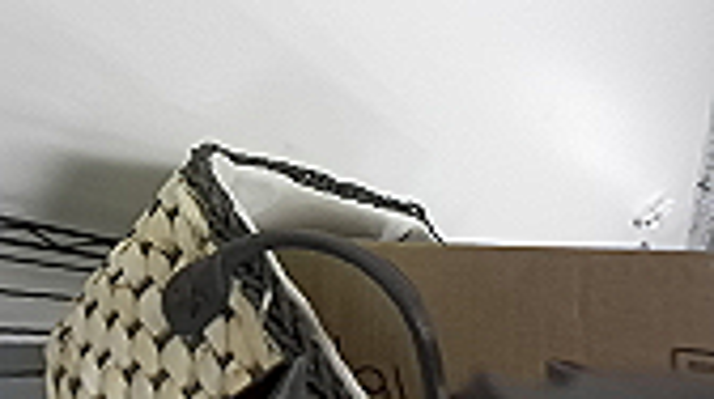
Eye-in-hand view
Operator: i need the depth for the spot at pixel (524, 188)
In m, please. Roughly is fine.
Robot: The camera is separated from the spot at pixel (524, 188) by 0.77 m.
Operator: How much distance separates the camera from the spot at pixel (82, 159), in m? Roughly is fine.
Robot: In camera coordinates, the spot at pixel (82, 159) has a depth of 0.35 m.
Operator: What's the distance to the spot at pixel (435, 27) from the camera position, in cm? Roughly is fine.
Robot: The spot at pixel (435, 27) is at a depth of 43 cm.
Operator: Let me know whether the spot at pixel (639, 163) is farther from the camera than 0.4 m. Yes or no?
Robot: Yes.
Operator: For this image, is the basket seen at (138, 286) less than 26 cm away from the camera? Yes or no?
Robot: Yes.
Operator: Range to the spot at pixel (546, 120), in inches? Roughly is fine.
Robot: The spot at pixel (546, 120) is at a depth of 26 in.
